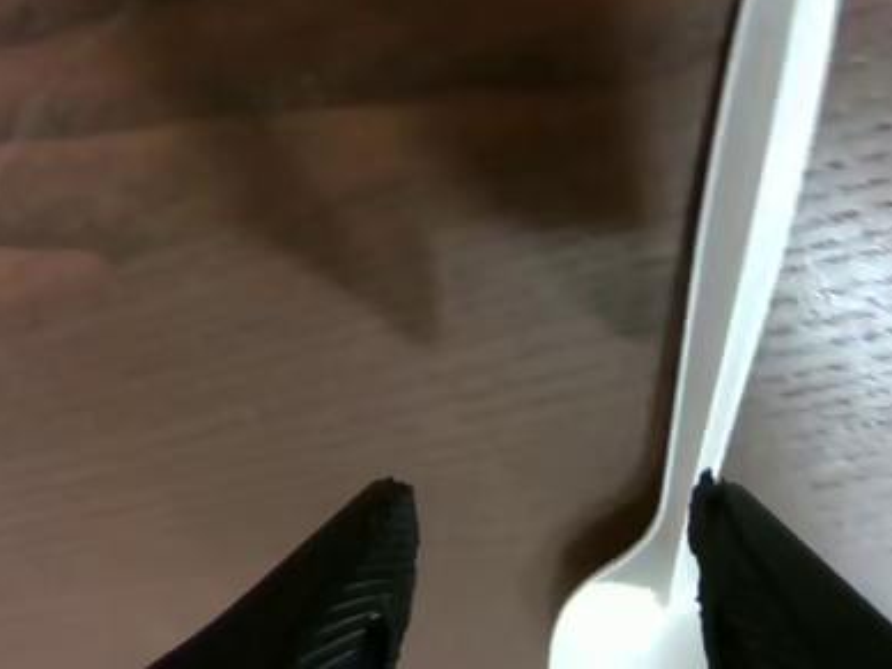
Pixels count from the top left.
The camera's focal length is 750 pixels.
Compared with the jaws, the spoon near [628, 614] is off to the right.
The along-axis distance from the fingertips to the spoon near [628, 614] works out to 0.025m.
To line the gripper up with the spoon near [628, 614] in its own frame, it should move 0.016m to the right and 0.050m down.
